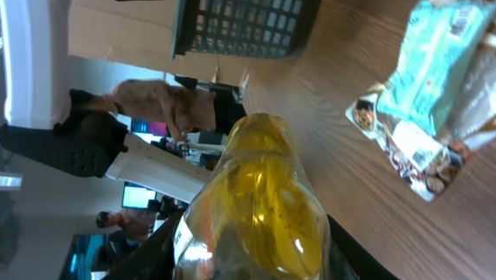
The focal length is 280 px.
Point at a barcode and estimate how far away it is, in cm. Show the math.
Position in the image: (459, 24)
Edges: (453, 34), (469, 6)
Size in pixels = sqrt((469 - 453)^2 + (34 - 6)^2) = 32 px
Actual size ≈ 2.8 cm
Distance from the camera = focal length * actual size / size in pixels = 280 * 2.8 / 32 = 24.5 cm
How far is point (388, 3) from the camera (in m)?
0.414
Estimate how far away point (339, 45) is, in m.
0.519
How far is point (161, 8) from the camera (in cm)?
90.0
